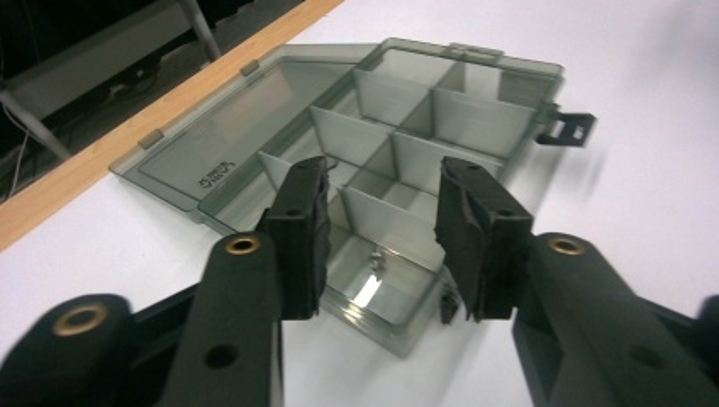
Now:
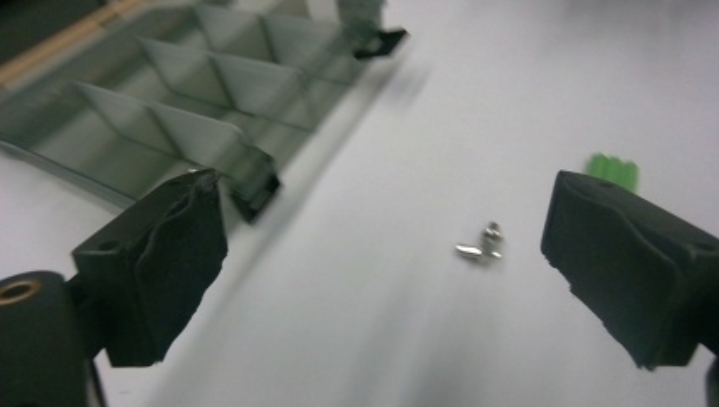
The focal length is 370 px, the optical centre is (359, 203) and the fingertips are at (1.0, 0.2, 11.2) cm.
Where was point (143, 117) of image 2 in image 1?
[334, 200]
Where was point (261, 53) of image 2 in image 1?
[425, 124]
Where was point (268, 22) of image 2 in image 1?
[437, 95]
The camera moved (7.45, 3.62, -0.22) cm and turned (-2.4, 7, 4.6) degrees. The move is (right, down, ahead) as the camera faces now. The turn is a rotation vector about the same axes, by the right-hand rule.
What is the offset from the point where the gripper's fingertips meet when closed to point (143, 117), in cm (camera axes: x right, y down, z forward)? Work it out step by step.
Match in image 1: (334, 200)
Lens distortion: small
Without the rotation = (334, 200) rotated by (2.4, -7, -4.6) degrees = (287, 188)
Disparity in x = 287 − 143 = 144 px
Pixels from centre = 287 − 359 = -72 px
Depth = (focal length × move right − pixels from centre × move ahead) ÷ disparity = (370 × 7.45 − (-72) × (-0.22)) ÷ 144 = (2756.5 − 15.84) ÷ 144 = 2740.66 ÷ 144 = 19.0 cm
Right of the camera = (x − centre x) × depth ÷ focal length = (143 − 359) × 19.0 ÷ 370 = -11.1 cm
Down from the camera = (y − centre y) × depth ÷ focal length = (117 − 203) × 19.0 ÷ 370 = -4.4 cm
From the fingertips = (right, down, depth) − fingertips = (-11.1, -4.4, 19.0) − (1.0, 0.2, 11.2) = (-12.1, -4.6, 7.8) cm
Between the fingers? no
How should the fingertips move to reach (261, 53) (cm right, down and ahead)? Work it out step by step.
Match in image 1: (425, 124)
Lens distortion: small
Without the rotation = (425, 124) rotated by (2.4, -7, -4.6) degrees = (372, 106)
Disparity in x = 372 − 261 = 111 px
Pixels from centre = 372 − 359 = 13 px
Depth = (focal length × move right − pixels from centre × move ahead) ÷ disparity = (370 × 7.45 − 13 × (-0.22)) ÷ 111 = (2756.5 − (-2.86)) ÷ 111 = 2759.36 ÷ 111 = 24.9 cm
Right of the camera = (x − centre x) × depth ÷ focal length = (261 − 359) × 24.9 ÷ 370 = -6.6 cm
Down from the camera = (y − centre y) × depth ÷ focal length = (53 − 203) × 24.9 ÷ 370 = -10.1 cm
From the fingertips = (right, down, depth) − fingertips = (-6.6, -10.1, 24.9) − (1.0, 0.2, 11.2) = (-7.6, -10.3, 13.7) cm
Between the fingers? no
